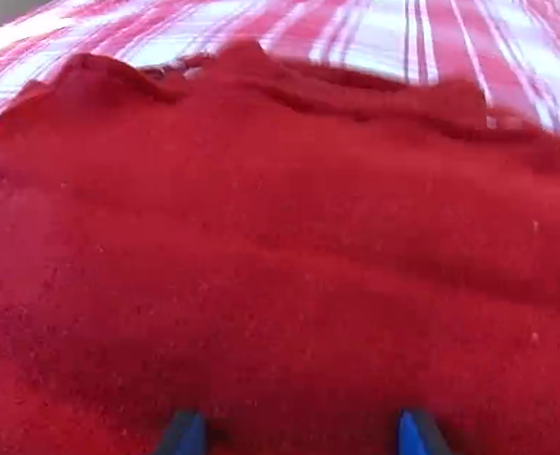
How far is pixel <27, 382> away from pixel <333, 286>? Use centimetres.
10.1 cm or so.
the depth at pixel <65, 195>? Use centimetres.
Pixel <65, 195> sits about 16.5 cm away.
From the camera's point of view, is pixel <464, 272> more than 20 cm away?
no
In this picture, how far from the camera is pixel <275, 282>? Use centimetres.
Approximately 13.4 cm.
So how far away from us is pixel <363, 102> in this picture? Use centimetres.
Somewhere near 23.3 cm.
